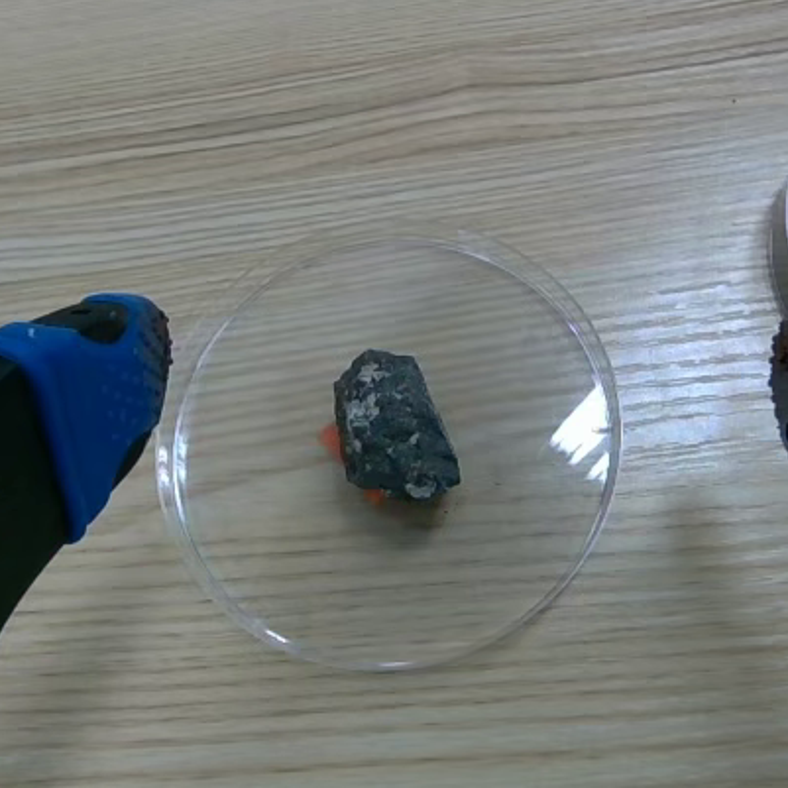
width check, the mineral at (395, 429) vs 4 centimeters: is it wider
no
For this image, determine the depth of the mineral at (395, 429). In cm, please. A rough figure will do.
14
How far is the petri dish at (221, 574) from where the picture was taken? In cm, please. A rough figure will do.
15
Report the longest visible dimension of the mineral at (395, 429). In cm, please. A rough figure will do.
3
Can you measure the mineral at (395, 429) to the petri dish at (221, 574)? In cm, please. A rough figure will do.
5
